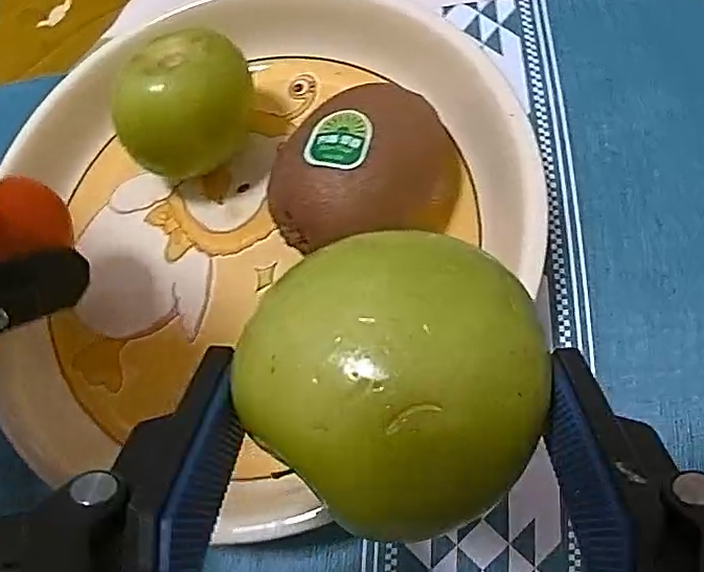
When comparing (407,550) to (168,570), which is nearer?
(168,570)

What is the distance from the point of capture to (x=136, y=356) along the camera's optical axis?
8.45 inches

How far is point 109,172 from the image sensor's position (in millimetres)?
246

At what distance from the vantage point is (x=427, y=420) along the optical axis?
0.294 ft

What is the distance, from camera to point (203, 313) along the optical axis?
217 mm

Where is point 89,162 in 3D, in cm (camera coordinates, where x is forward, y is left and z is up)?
(24.7, 10.9, 4.8)

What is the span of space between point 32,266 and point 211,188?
0.086 metres

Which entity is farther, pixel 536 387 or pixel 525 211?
pixel 525 211

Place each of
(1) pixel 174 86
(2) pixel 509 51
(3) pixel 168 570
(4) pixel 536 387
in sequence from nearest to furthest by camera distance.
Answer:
(3) pixel 168 570 < (4) pixel 536 387 < (1) pixel 174 86 < (2) pixel 509 51

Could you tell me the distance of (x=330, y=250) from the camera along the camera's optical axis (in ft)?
0.351

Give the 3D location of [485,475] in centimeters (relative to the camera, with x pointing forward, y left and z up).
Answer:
(9.3, -2.0, -2.9)

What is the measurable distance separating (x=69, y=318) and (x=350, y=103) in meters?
0.131

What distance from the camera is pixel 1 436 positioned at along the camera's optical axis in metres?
0.220

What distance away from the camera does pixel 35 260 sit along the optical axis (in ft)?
0.541

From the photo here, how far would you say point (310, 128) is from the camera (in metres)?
0.190

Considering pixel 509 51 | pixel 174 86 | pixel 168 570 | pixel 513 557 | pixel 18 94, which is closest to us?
pixel 168 570

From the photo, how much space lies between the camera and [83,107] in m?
0.238

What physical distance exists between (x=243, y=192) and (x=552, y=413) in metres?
0.156

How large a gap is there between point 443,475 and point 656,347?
0.395 ft

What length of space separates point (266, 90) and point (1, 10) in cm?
61.0

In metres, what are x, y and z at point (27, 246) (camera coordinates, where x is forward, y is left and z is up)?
(0.177, 0.098, 0.009)

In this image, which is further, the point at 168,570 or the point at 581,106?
the point at 581,106

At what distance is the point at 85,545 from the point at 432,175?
15.1cm
